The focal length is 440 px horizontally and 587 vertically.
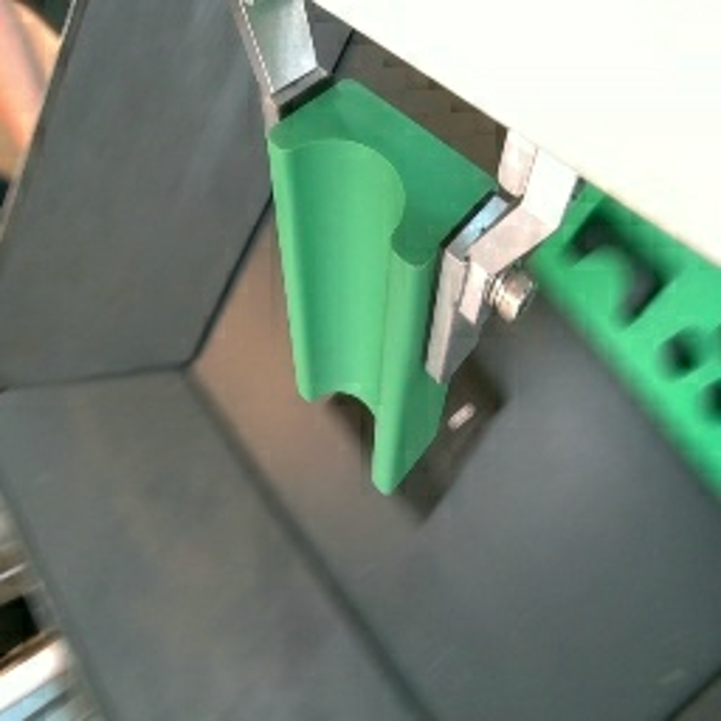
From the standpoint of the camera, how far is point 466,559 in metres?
0.40

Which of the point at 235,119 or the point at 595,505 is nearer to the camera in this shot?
the point at 595,505

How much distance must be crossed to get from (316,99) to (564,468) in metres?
0.32

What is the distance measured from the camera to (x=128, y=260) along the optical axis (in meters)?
0.47

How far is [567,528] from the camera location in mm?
363

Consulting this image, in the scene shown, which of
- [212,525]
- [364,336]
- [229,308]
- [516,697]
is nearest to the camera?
[364,336]

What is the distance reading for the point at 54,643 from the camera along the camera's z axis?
1.341 ft

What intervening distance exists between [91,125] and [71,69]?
37 mm

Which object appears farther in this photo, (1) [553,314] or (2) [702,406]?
(1) [553,314]

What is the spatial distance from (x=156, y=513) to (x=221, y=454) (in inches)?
3.12

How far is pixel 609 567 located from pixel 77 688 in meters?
0.47

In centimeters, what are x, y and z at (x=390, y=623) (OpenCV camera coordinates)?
(3.7, 19.4, 43.0)

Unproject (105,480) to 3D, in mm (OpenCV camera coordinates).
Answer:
(-263, 96, 465)

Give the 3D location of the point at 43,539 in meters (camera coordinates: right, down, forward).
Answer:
(-0.308, 0.134, 0.434)

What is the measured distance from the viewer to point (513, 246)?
0.333 feet

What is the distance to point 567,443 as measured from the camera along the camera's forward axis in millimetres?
362

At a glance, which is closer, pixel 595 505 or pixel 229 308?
pixel 595 505

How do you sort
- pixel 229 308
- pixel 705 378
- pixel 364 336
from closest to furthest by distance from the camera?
1. pixel 364 336
2. pixel 705 378
3. pixel 229 308

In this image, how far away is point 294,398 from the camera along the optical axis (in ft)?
1.54

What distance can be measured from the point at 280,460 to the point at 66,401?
25.3 centimetres

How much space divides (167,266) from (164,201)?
0.05m

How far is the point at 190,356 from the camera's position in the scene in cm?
52.4

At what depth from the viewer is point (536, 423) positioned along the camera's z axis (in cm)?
37.2
